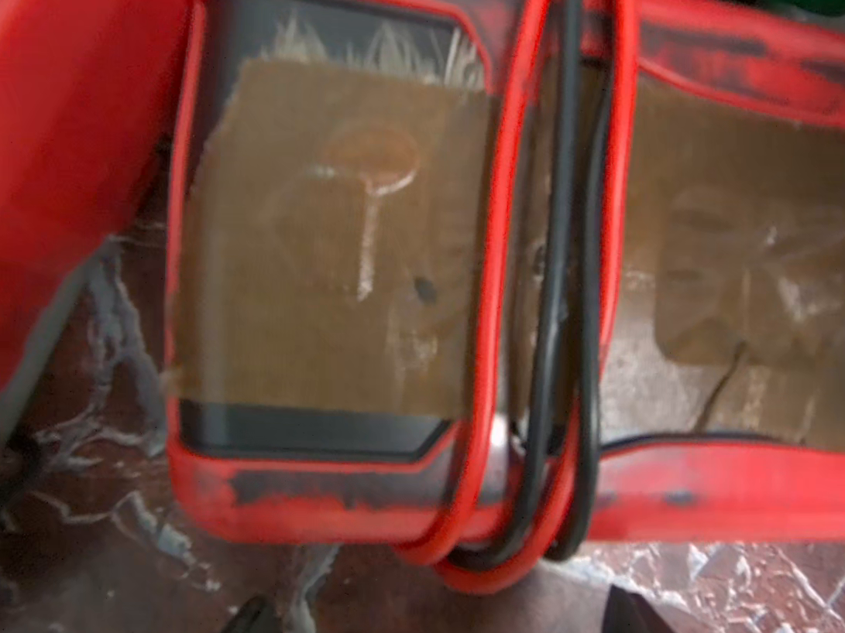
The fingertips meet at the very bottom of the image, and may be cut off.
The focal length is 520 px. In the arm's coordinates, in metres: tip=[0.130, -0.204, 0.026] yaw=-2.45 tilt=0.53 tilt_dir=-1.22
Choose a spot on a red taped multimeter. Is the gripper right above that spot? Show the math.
Red taped multimeter: at (342, 261)
Spot straight below the gripper: (426, 567)
Error right in the image ≈ -0.018 m
Error up in the image ≈ 0.058 m
Image right, in the arm's axes = (cos(yaw), sin(yaw)) = (cos(-2.45), sin(-2.45)) = (-0.770, -0.638)
Image up, in the arm's axes = (-sin(yaw), cos(yaw)) = (0.638, -0.770)
Move = error right × image right + error up × image up = -0.018 × (-0.770, -0.638) + 0.058 × (0.638, -0.770) = (0.051, -0.033) m
Target = tip + move = (0.130, -0.204) + (0.051, -0.033) = (0.181, -0.237) m
Distance to move = √(0.051² + (-0.033)²) = 0.061 m
Lined up (within 0.02 m)? 0.061 ≥ 0.02, so no
